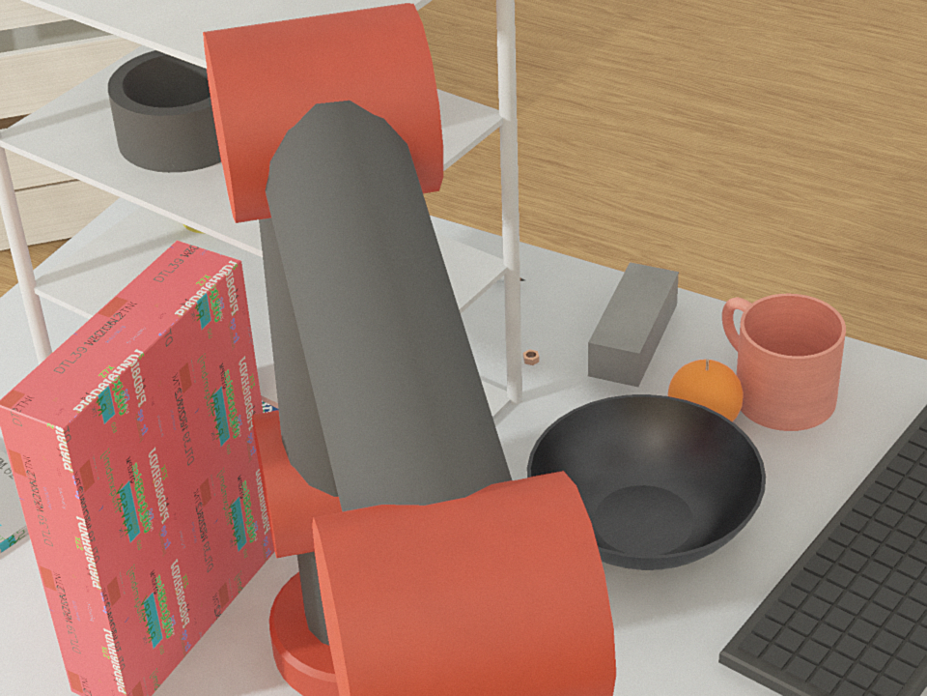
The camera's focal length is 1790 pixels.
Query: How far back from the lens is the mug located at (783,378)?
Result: 1.44 meters.
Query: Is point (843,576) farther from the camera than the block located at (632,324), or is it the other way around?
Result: The block located at (632,324).
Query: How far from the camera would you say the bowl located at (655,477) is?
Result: 1.43 meters.
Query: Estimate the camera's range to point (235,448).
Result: 1.29 meters.
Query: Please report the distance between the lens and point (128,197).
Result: 1.27 meters.
